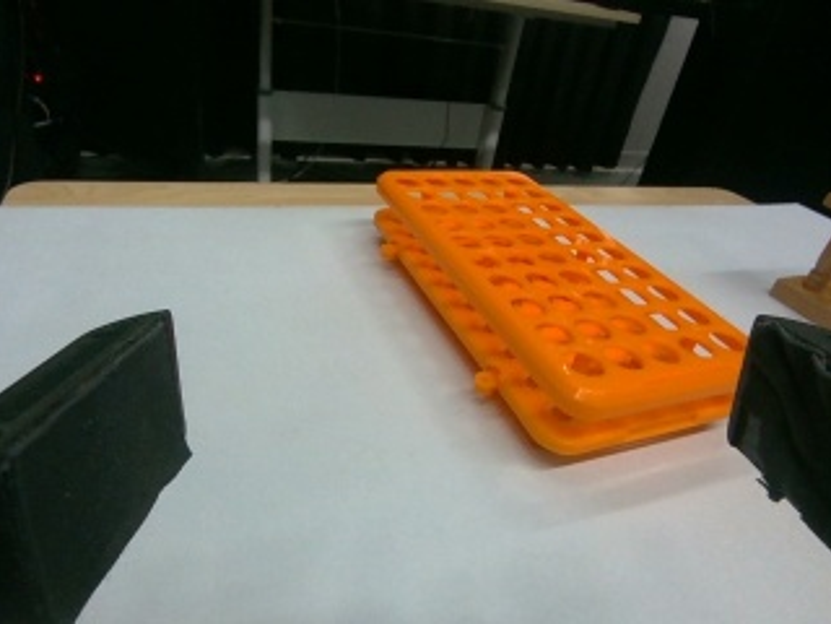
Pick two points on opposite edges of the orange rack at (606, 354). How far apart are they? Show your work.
Physical size: about 21.9 cm
Edge pixels: (387, 203), (692, 425)
Size in the image = sqrt((692 - 387)^2 + (425 - 203)^2) = 377 px
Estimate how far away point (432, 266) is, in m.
0.344
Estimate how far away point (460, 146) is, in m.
1.928
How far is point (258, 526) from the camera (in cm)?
20.9
